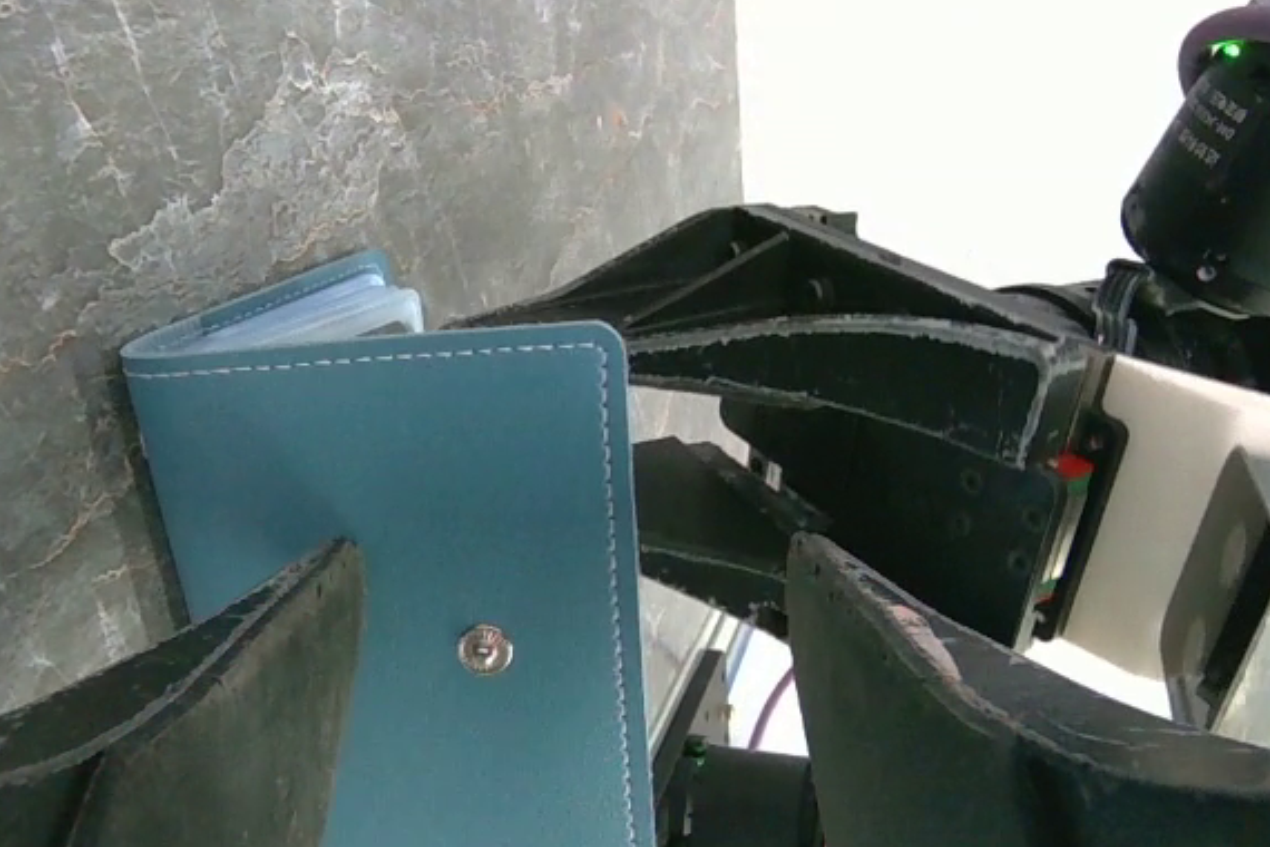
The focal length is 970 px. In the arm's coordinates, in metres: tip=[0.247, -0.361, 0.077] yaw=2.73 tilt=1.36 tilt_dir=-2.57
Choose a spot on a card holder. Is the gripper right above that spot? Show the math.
Card holder: pixel (433, 446)
Going straight down, the gripper lands at: (213, 553)
Gap right in the picture ≈ -0.010 m, ignoring height (the point only appears right of the landing spot because of the viewpoint)
Gap up in the picture ≈ 0.018 m
Picture right, in the arm's axes = (cos(yaw), sin(yaw)) = (cos(2.73), sin(2.73)) = (-0.916, 0.400)
Picture up, in the arm's axes = (-sin(yaw), cos(yaw)) = (-0.400, -0.916)
Move = gap right × picture right + gap up × picture up = -0.010 × (-0.916, 0.400) + 0.018 × (-0.400, -0.916) = (0.002, -0.020) m
Goal = tip + move = (0.247, -0.361) + (0.002, -0.020) = (0.249, -0.381) m
Length of the move = √(0.002² + (-0.020)²) = 0.02010 m
Lined up (within 0.02 m)? 0.02010 ≥ 0.02, so no
